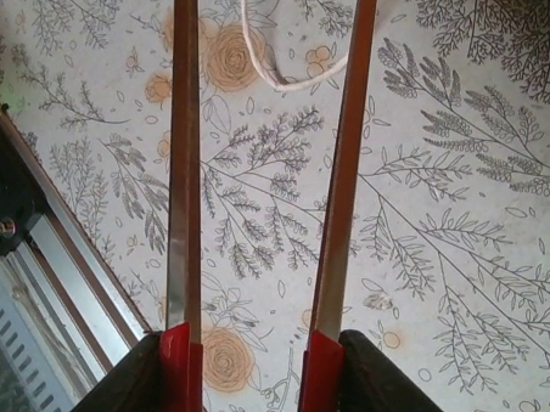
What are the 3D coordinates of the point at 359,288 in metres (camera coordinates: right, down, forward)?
(0.044, 0.043, 0.252)

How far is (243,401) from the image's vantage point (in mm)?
282

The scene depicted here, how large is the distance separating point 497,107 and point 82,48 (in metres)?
0.264

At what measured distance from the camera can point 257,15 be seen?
26.8cm

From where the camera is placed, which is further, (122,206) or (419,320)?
(122,206)

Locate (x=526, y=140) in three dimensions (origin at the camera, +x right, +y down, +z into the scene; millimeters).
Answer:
(113, -30, 220)

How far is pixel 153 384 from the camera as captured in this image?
0.255ft

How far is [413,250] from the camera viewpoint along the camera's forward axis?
24.1 cm

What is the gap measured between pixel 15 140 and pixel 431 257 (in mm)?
304

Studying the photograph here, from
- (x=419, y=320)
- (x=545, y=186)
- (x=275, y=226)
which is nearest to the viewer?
(x=545, y=186)

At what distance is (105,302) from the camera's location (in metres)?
0.319

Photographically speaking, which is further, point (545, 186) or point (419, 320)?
point (419, 320)

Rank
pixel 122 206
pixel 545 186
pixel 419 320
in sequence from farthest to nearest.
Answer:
pixel 122 206 → pixel 419 320 → pixel 545 186

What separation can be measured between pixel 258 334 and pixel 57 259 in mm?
162

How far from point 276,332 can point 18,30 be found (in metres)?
0.293

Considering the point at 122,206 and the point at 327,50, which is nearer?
the point at 327,50

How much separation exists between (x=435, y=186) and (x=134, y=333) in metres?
0.207

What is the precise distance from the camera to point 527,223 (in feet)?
0.725

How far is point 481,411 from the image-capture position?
232 mm

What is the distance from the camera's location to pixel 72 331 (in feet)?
1.084

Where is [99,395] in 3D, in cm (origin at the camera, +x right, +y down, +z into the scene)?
(-2.5, 2.7, 6.6)

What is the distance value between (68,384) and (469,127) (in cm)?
30.7

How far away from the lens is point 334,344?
0.286 feet
